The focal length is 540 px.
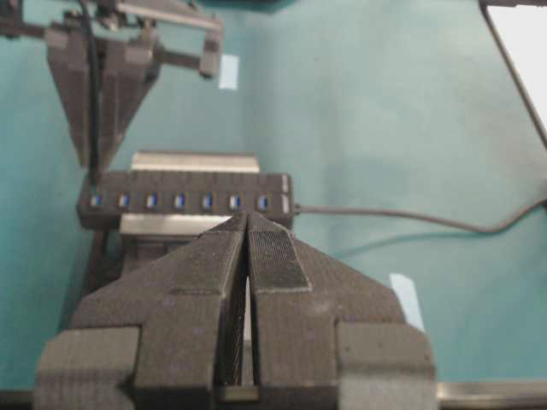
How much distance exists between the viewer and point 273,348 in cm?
7.6

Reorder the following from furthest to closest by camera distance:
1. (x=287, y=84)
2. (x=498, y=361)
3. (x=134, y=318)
1. (x=287, y=84)
2. (x=498, y=361)
3. (x=134, y=318)

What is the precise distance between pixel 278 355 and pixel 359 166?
44.0 cm

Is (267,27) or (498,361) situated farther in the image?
(267,27)

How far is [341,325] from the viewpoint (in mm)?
79

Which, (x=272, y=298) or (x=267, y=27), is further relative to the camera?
(x=267, y=27)

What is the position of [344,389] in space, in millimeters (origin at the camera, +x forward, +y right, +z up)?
(70, 11, -24)

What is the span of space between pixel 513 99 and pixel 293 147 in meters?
0.255

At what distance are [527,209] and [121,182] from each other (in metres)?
0.348

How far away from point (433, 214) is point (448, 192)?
32 millimetres

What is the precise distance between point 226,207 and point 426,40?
37.8 cm

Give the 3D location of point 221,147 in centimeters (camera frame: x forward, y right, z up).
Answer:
(50.6, -3.9, 5.1)

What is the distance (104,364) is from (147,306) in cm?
1.2

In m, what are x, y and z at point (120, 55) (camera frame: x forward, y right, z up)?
(0.330, -0.087, 0.089)

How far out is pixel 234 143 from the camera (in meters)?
0.510

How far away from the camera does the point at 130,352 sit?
76mm

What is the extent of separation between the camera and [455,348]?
0.393m

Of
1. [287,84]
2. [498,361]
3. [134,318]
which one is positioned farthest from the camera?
[287,84]

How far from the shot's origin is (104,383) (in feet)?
0.239

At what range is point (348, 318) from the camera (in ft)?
0.263

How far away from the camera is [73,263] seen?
0.418 meters

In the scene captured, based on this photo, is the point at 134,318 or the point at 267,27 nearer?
the point at 134,318

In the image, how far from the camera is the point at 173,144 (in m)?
0.504
